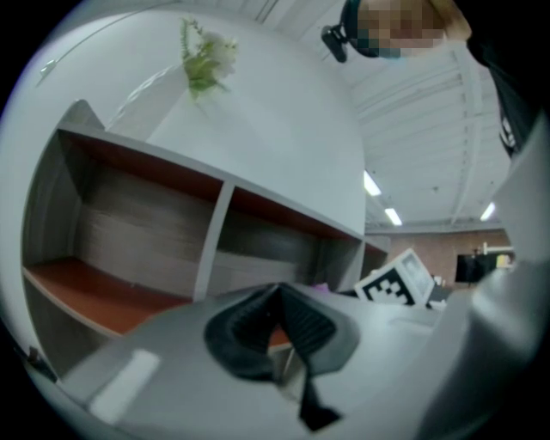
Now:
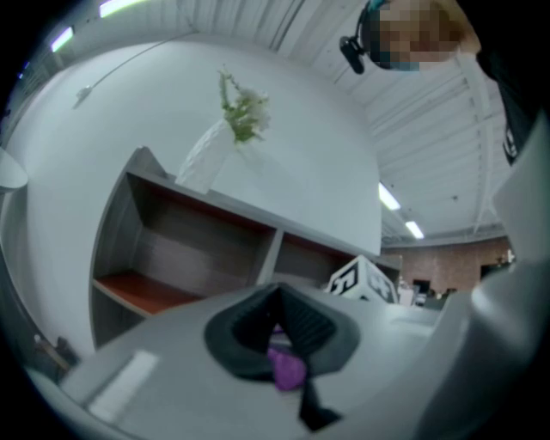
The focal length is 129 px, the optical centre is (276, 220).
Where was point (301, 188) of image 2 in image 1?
[275, 152]
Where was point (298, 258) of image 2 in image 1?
[271, 237]
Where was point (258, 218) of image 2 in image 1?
[196, 167]
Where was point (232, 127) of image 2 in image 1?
[185, 70]
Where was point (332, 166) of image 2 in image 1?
[313, 134]
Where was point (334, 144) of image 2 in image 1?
[317, 113]
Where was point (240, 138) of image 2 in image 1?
[196, 85]
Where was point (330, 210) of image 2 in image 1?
[311, 182]
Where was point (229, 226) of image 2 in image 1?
[177, 195]
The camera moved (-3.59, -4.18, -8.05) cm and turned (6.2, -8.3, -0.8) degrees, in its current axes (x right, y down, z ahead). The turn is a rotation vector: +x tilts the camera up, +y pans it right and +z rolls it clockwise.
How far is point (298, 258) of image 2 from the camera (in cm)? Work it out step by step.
In image 1: (271, 237)
Lens distortion: small
Without the rotation = (271, 237) rotated by (-6.2, 8.3, 0.8) degrees = (290, 252)
Disparity in x = 290 - 298 = -8 px, too small to triangulate
Depth by eye ≈ 38.3 cm
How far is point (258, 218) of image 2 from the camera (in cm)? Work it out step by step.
In image 1: (196, 167)
Lens distortion: too large to triangulate
Depth by eye ≈ 22.0 cm
